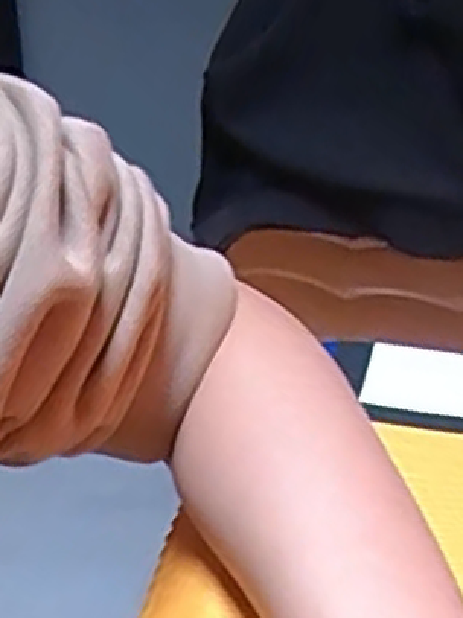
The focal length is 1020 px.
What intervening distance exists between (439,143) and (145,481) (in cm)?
59.5

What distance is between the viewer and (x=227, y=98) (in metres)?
1.353

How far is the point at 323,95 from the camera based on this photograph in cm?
129.1

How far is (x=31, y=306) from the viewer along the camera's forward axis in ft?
0.832

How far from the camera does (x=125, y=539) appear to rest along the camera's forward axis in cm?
138.6

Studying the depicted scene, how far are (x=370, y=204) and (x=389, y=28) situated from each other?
0.675 feet

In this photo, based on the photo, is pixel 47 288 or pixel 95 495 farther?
pixel 95 495

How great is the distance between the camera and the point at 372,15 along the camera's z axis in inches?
47.99

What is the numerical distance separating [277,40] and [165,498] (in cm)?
62.4

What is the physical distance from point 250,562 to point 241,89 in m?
1.148

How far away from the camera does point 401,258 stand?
1.255m

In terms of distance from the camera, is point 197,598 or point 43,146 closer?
point 43,146

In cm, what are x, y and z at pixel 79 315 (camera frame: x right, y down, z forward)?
(-4.0, 0.2, 27.1)

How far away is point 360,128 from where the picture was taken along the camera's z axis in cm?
126.4

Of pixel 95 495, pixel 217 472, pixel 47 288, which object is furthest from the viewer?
pixel 95 495

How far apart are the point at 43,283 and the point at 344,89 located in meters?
1.067

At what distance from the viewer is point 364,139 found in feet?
4.148

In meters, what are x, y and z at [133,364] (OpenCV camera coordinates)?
(-0.028, 0.016, 0.293)

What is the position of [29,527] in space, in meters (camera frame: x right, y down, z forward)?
(-0.284, 0.308, 1.444)

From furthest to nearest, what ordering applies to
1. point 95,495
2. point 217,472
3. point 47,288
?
point 95,495
point 217,472
point 47,288

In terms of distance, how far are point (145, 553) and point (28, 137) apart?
1.162 metres

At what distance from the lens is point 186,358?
31.6cm
